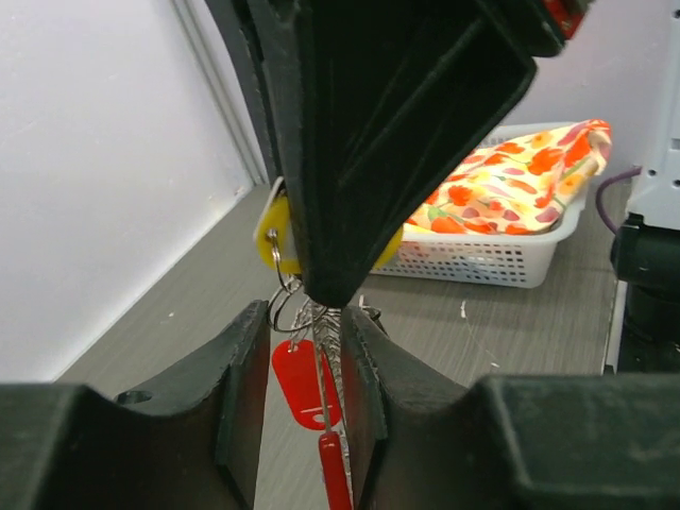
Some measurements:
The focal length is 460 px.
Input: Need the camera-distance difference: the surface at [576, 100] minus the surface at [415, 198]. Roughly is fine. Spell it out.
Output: Five hundred thirty-six millimetres
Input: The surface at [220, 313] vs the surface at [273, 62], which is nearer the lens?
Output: The surface at [273, 62]
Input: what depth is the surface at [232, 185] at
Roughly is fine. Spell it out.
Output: One thousand seven millimetres
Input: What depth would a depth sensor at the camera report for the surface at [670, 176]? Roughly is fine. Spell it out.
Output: Three hundred sixty millimetres
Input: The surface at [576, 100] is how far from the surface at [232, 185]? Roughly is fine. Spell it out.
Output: Six hundred seventy millimetres
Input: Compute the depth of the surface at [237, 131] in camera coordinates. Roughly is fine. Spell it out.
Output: Nine hundred eighty-three millimetres
